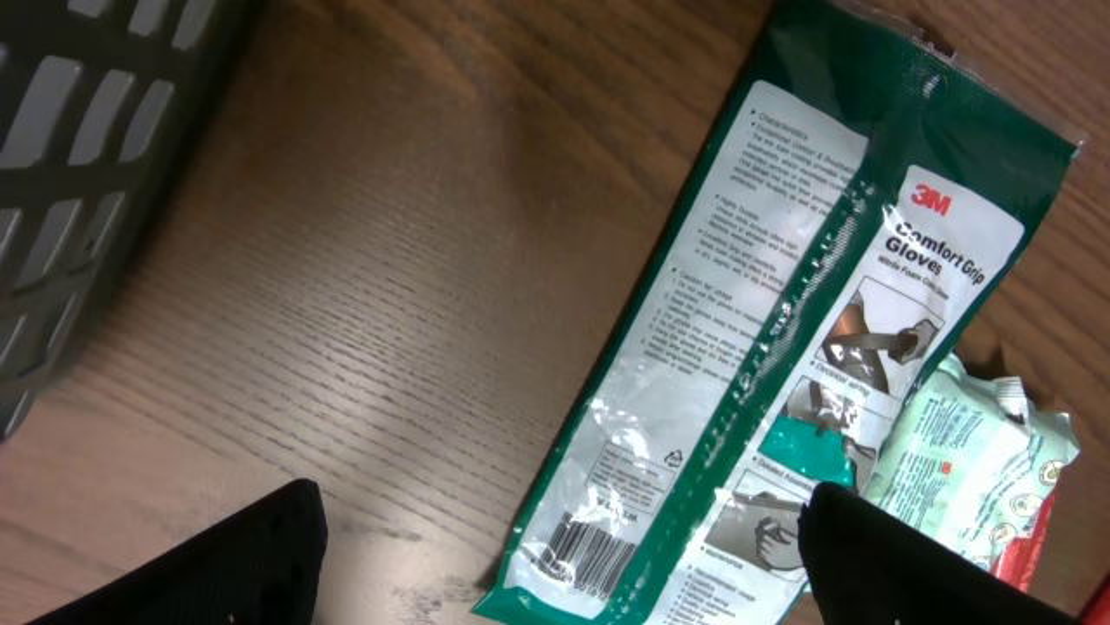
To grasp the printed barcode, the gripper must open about 0.04 m.
